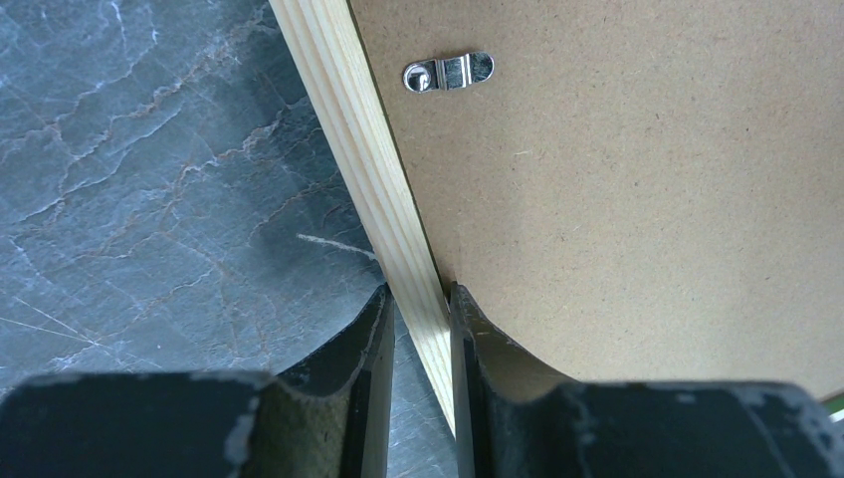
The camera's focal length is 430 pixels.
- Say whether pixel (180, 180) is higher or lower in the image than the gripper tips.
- Higher
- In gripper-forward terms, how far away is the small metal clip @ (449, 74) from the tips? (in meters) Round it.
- 0.03m
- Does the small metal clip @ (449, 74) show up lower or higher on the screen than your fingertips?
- Higher
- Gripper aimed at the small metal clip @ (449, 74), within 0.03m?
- No
